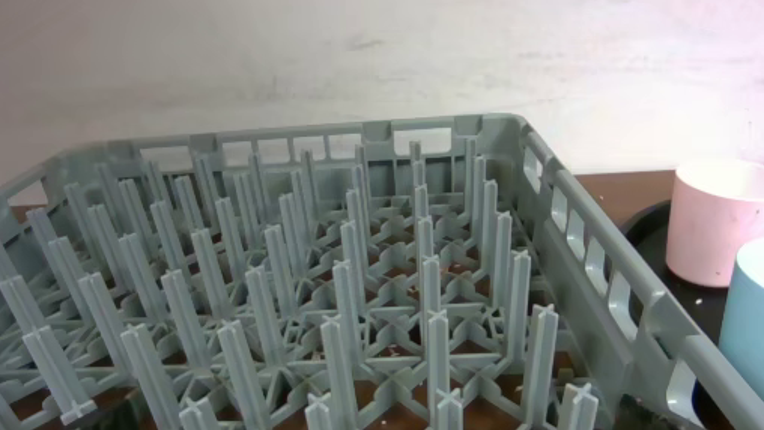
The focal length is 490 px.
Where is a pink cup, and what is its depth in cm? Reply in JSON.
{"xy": [751, 203], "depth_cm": 33.1}
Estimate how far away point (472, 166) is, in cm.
50.3
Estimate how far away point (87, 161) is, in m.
0.53
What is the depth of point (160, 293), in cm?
38.6
